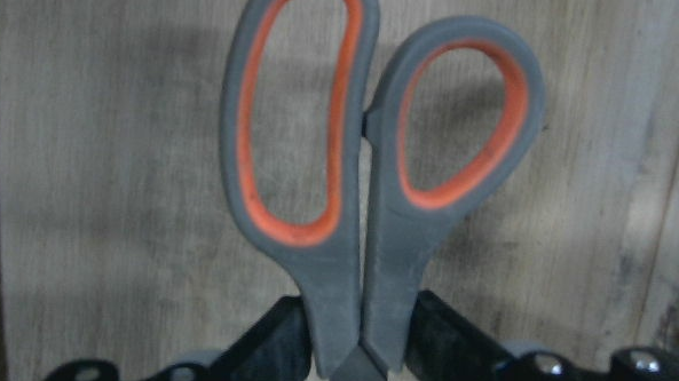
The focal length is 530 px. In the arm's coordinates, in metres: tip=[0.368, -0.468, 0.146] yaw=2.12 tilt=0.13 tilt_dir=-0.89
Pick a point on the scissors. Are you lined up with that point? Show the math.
Scissors: at (337, 292)
Going straight down, the gripper lands at: (354, 311)
Gap right in the picture ≈ -0.003 m
Gap up in the picture ≈ 0.017 m
Picture right, in the arm's axes = (cos(yaw), sin(yaw)) = (cos(2.12), sin(2.12)) = (-0.522, 0.853)
Picture up, in the arm's axes = (-sin(yaw), cos(yaw)) = (-0.853, -0.522)
Move = gap right × picture right + gap up × picture up = -0.003 × (-0.522, 0.853) + 0.017 × (-0.853, -0.522) = (-0.013, -0.011) m
Target = tip + move = (0.368, -0.468) + (-0.013, -0.011) = (0.355, -0.479) m
Length of the move = √((-0.013)² + (-0.011)²) = 0.017 m
Lined up (within 0.02 m)? 0.017 < 0.02, so yes
